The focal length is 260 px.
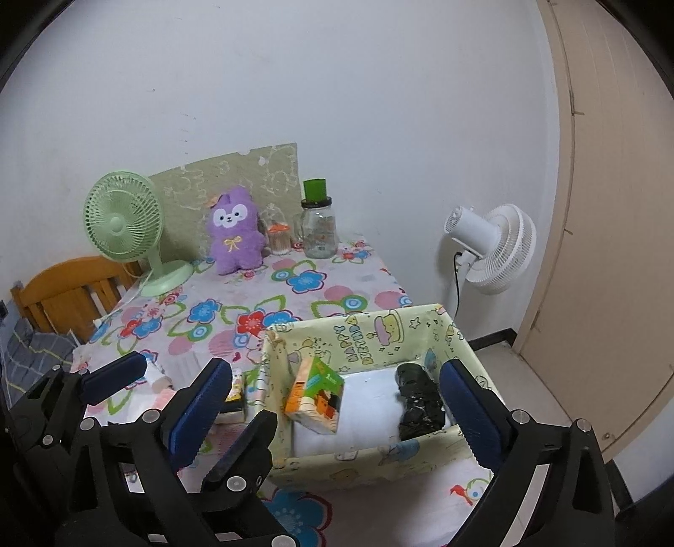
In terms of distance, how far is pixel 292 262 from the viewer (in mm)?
626

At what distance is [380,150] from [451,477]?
0.739m

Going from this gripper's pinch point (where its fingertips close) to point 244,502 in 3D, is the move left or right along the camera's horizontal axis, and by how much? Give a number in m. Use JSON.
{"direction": "left", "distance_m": 0.031}

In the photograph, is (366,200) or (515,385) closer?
(366,200)

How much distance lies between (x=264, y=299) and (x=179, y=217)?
0.415 metres

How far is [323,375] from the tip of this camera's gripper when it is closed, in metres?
0.148

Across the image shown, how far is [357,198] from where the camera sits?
0.714 meters

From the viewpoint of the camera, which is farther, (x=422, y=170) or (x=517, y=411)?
(x=422, y=170)

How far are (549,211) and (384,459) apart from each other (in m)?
1.248

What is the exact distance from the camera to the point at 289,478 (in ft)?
0.476

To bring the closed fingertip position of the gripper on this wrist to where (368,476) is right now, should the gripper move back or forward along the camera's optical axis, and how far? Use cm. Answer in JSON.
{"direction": "forward", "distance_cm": 3.6}

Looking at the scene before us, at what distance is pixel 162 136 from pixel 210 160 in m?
0.175

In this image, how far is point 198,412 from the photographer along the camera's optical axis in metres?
0.076

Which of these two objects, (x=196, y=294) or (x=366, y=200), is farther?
(x=366, y=200)

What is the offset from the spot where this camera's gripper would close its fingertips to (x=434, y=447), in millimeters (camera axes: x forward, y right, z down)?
(20, 70, 77)

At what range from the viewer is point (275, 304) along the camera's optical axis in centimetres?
47.7

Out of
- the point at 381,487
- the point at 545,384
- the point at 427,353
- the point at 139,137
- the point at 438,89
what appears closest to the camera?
the point at 381,487

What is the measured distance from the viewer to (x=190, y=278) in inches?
23.82

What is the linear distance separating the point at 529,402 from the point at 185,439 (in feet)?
4.520

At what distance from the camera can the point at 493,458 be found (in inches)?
2.21

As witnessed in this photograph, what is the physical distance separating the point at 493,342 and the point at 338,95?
54.01 inches

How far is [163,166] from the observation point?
21.66 inches

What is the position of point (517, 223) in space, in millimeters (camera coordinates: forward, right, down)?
(562, 497, -177)

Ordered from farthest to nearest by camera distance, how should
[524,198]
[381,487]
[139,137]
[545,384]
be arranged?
1. [545,384]
2. [524,198]
3. [139,137]
4. [381,487]

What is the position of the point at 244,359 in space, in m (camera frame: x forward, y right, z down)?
(0.359, -0.133, 0.106)

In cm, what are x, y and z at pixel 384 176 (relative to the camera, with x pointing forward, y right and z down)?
(69.1, 14.3, -32.2)

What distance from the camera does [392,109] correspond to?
58.9 cm
